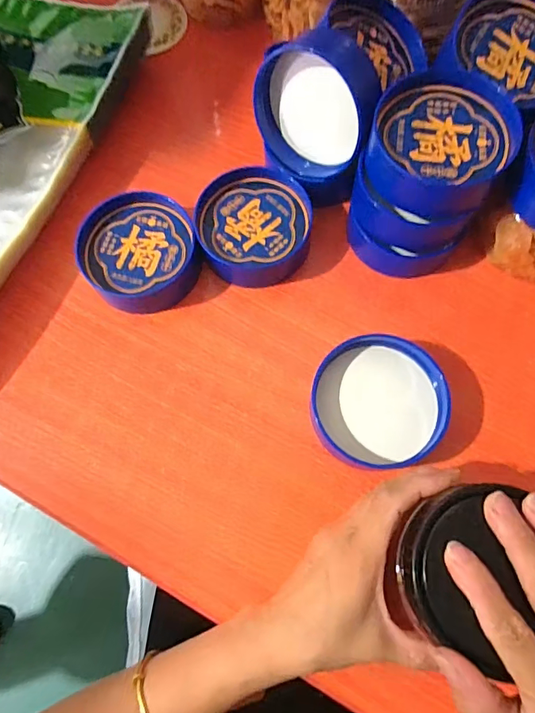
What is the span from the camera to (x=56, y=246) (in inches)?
15.28

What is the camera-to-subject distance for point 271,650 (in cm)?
24.7

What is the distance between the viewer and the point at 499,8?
13.04 inches

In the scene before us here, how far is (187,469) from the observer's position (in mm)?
329

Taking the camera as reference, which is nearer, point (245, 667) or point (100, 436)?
point (245, 667)

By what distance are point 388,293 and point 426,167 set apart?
0.340 feet

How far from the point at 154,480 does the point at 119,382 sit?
82 millimetres

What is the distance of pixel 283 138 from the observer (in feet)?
1.235

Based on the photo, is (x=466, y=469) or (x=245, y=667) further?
(x=466, y=469)

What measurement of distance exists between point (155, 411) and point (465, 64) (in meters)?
0.346

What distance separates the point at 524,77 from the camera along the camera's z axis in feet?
1.078

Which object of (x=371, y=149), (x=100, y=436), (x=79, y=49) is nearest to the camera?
(x=371, y=149)

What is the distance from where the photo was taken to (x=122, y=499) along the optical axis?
0.321m

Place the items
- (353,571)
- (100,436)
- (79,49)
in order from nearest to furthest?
(353,571), (100,436), (79,49)

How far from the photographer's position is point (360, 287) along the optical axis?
37.2cm

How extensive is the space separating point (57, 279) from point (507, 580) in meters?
0.387

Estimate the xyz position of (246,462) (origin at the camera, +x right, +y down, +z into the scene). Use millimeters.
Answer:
(-16, 78, 331)

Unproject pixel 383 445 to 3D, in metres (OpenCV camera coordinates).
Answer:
(0.082, 0.063, 0.316)

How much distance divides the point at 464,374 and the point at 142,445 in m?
0.252

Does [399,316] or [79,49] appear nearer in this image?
[399,316]

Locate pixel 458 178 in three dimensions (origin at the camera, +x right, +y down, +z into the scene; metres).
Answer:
(0.125, -0.117, 0.293)

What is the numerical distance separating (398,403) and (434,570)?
0.411 feet

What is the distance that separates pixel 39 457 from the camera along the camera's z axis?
0.336 m
